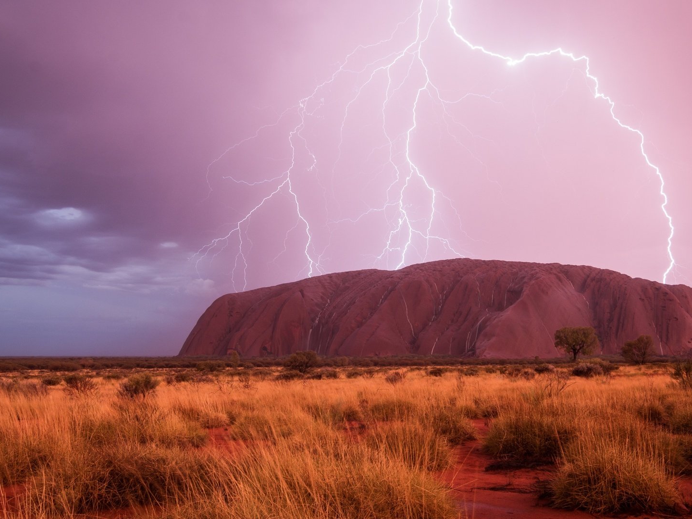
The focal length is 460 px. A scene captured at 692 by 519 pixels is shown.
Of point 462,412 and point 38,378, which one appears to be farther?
point 38,378

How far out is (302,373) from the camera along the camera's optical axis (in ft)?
95.7

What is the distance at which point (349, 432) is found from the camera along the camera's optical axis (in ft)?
22.6

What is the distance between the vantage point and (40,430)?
21.2 feet

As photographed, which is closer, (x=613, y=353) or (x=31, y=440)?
(x=31, y=440)

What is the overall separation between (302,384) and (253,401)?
19.6ft

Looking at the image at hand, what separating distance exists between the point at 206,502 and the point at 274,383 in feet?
53.2

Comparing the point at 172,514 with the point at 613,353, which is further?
the point at 613,353

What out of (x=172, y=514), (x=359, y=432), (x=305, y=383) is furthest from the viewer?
(x=305, y=383)

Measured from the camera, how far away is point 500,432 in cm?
741

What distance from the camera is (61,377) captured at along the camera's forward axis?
2654cm

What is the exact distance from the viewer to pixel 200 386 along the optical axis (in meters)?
17.9

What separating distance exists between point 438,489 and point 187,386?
16238mm

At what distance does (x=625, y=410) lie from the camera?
8.35 metres

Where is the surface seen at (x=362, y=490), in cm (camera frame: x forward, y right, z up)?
(364, 13, -185)

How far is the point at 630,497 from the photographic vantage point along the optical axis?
445cm

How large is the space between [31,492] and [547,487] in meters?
5.14

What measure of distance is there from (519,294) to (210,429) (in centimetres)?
7894

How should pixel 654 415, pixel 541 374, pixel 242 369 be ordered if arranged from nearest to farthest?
pixel 654 415 < pixel 541 374 < pixel 242 369

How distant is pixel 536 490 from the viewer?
5037mm

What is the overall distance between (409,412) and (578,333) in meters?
52.9

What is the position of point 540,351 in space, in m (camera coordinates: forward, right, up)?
(71.47, 29.57, -14.29)

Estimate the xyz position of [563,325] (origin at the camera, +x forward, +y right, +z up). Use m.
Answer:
(76.51, 35.32, -11.01)
